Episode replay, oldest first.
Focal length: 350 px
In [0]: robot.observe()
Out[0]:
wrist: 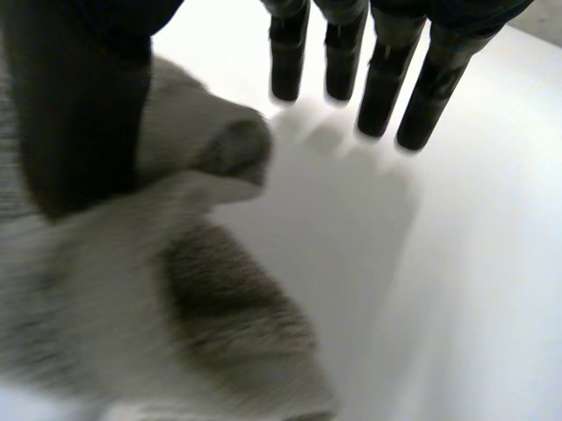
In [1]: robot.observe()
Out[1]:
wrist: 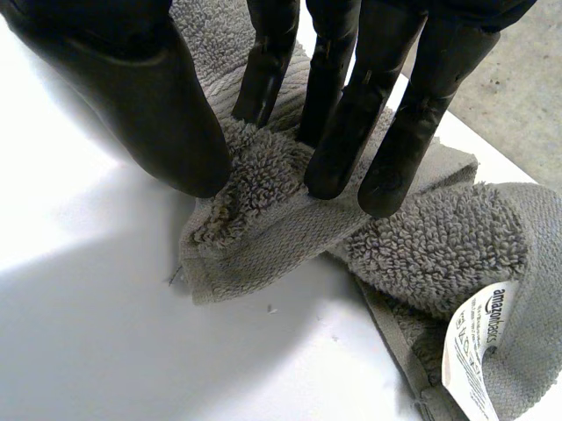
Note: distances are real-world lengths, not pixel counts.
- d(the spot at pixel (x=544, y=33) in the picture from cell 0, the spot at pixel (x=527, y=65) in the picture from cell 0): 115 mm
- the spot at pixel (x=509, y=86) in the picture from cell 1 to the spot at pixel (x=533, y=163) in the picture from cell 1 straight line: 131 mm
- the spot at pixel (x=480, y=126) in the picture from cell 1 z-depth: 586 mm
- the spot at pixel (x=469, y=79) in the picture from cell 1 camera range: 579 mm
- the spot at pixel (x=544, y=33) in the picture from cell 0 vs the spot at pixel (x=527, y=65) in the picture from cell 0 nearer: The spot at pixel (x=527, y=65) in the picture from cell 0
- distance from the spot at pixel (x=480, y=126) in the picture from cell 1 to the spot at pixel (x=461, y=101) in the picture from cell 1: 51 mm
